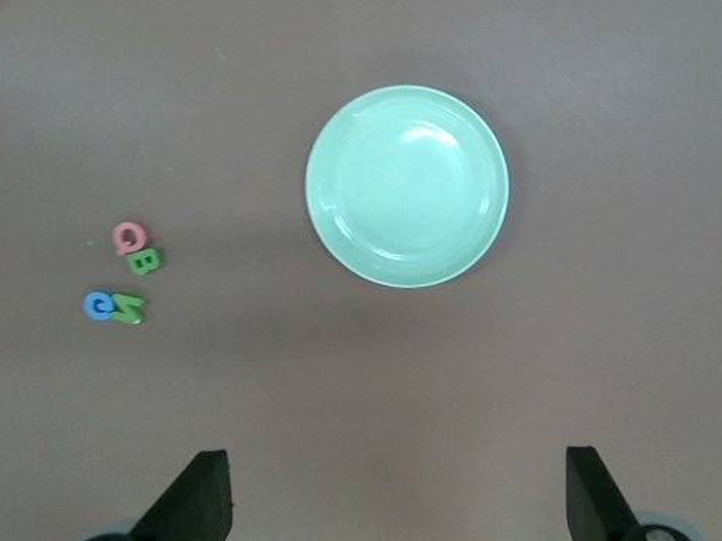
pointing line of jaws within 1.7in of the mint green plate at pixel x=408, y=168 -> no
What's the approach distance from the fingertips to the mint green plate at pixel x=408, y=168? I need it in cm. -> 43cm
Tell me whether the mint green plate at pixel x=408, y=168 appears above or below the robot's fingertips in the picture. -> above
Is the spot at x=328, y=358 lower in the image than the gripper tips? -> no
